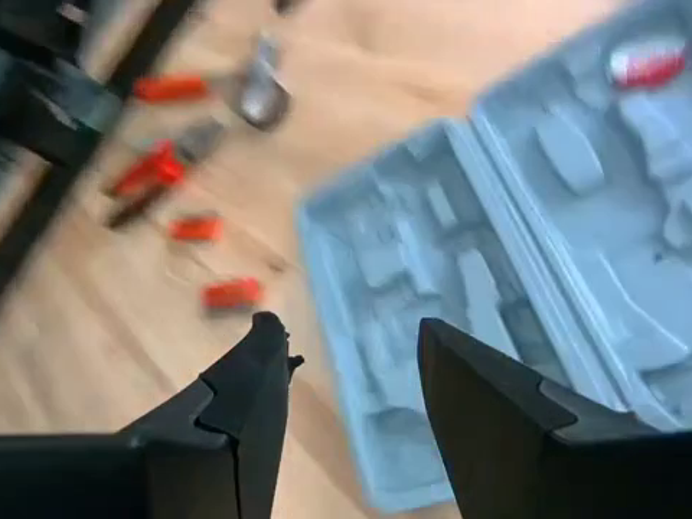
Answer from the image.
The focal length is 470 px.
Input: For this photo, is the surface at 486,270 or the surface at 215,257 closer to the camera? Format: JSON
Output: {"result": "surface at 486,270"}
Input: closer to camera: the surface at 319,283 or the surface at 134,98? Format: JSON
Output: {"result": "surface at 319,283"}
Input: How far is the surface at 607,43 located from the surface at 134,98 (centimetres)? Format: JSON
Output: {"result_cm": 47.0}
